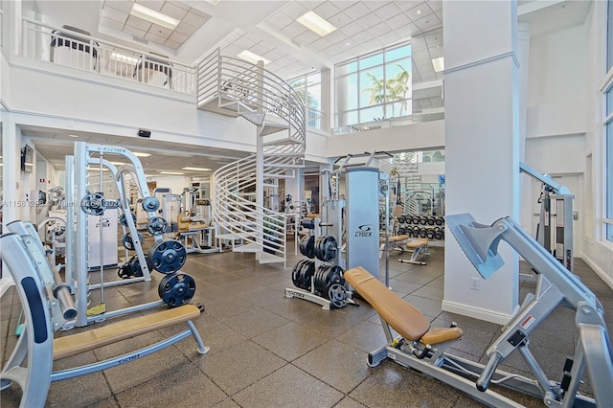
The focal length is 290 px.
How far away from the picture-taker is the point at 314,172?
1294cm

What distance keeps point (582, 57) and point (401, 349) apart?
869cm

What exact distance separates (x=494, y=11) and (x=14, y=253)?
480 cm

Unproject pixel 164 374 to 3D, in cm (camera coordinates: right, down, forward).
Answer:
(-114, 137, 230)

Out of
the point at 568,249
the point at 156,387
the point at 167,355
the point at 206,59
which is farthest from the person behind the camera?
the point at 206,59

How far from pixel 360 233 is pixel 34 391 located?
342 centimetres

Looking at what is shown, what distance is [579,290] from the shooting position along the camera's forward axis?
5.14ft

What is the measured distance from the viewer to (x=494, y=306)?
3240 mm

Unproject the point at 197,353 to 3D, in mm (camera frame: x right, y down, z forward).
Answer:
(-990, 1365, 2609)

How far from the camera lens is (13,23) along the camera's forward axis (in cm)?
462

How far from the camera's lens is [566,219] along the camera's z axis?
3287 mm

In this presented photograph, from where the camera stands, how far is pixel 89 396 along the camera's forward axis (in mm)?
2055

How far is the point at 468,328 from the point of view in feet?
10.2

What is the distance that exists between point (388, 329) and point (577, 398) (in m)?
1.20

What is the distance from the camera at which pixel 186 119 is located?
6.59m

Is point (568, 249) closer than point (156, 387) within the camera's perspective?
No

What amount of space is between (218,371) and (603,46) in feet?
27.4

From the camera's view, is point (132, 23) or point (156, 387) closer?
point (156, 387)

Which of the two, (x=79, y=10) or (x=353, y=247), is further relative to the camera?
(x=79, y=10)

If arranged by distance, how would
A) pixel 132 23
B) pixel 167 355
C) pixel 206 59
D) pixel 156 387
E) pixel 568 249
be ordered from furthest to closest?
1. pixel 132 23
2. pixel 206 59
3. pixel 568 249
4. pixel 167 355
5. pixel 156 387

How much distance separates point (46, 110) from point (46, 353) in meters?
5.00

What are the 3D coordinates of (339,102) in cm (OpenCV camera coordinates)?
(134, -412, 1158)

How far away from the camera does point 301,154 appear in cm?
695
